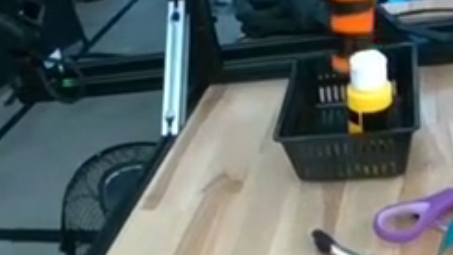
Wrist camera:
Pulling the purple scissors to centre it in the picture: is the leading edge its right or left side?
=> Left
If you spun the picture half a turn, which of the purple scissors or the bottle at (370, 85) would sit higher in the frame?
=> The purple scissors
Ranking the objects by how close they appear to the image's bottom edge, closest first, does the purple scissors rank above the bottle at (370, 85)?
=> Yes
